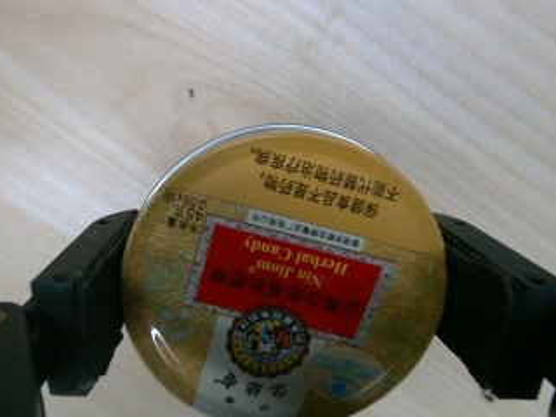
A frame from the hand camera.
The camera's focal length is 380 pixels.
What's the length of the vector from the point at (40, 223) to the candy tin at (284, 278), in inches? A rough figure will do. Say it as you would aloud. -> four inches
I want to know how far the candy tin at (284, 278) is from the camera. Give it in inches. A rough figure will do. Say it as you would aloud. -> three inches
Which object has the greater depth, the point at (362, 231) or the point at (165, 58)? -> the point at (165, 58)
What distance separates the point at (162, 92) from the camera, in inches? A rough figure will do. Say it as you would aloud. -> five inches
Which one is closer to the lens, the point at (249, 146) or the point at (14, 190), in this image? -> the point at (249, 146)
